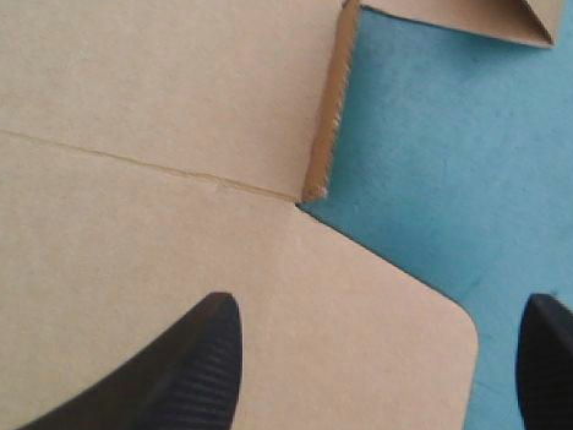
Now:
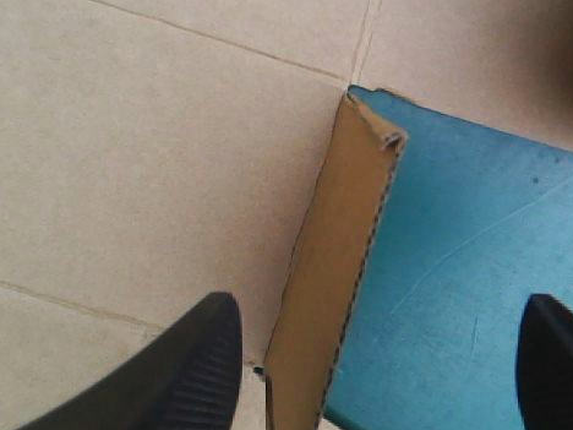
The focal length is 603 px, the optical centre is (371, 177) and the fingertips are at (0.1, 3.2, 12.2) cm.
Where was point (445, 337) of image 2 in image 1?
[425, 177]
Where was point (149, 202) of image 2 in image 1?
[216, 93]
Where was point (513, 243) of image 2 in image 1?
[465, 105]
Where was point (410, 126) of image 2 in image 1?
[387, 30]
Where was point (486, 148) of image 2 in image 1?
[440, 42]
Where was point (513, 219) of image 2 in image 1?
[463, 88]
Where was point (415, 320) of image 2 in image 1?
[404, 166]
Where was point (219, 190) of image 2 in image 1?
[264, 82]
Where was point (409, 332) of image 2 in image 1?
[401, 176]
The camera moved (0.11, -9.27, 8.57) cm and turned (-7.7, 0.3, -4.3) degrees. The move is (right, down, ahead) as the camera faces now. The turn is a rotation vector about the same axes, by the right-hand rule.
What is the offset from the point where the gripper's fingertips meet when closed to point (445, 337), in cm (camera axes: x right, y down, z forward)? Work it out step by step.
In image 1: (425, 177)
Lens distortion: small
Without the rotation = (425, 177) rotated by (7.7, -0.3, 4.3) degrees = (425, 100)
Parallax in y = 100 - 337 = -237 px
Pixels from centre = 100 - 177 = -77 px
Depth = (focal length * move down - pixels from centre * move ahead) / parallax = (603 * (-9.27) - (-77) * 8.57) / (-237) = (-5589.81 - (-659.89)) / (-237) = -4929.92 / (-237) = 20.8 cm
Right of the camera = (x - centre x) * depth / focal length = (445 - 371) * 20.8 / 603 = 2.6 cm
Down from the camera = (y - centre y) * depth / focal length = (337 - 177) * 20.8 / 603 = 5.5 cm
Offset = (right, down, depth) - fingertips = (2.6, 5.5, 20.8) - (0.1, 3.2, 12.2) = (2.5, 2.3, 8.6) cm
Between the fingers? no
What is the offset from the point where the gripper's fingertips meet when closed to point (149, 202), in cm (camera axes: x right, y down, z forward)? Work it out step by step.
In image 1: (216, 93)
Lens distortion: small
Without the rotation = (216, 93) rotated by (7.7, -0.3, 4.3) degrees = (218, -4)
Parallax in y = -4 - 202 = -206 px
Pixels from centre = -4 - 177 = -181 px
Depth = (focal length * move down - pixels from centre * move ahead) / parallax = (603 * (-9.27) - (-181) * 8.57) / (-206) = (-5589.81 - (-1551.17)) / (-206) = -4038.64 / (-206) = 19.6 cm
Right of the camera = (x - centre x) * depth / focal length = (149 - 371) * 19.6 / 603 = -7.2 cm
Down from the camera = (y - centre y) * depth / focal length = (202 - 177) * 19.6 / 603 = 0.8 cm
Offset = (right, down, depth) - fingertips = (-7.2, 0.8, 19.6) - (0.1, 3.2, 12.2) = (-7.3, -2.4, 7.4) cm
Between the fingers? no
